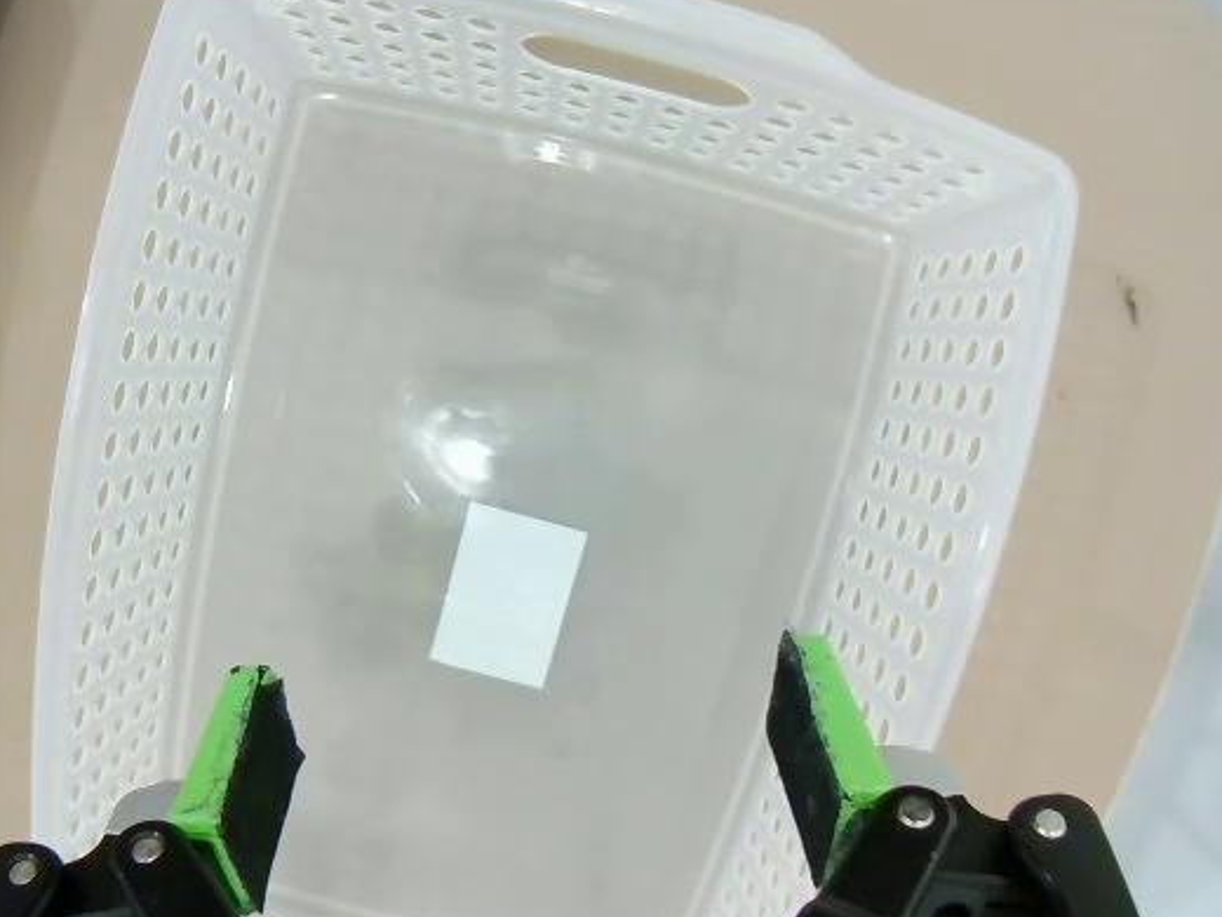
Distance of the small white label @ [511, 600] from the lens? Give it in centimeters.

Roughly 25.5 centimeters.

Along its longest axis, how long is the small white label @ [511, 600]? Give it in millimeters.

I'd guess 51 millimeters.

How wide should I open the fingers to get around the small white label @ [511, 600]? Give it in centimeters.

I'd say 3.6 centimeters.

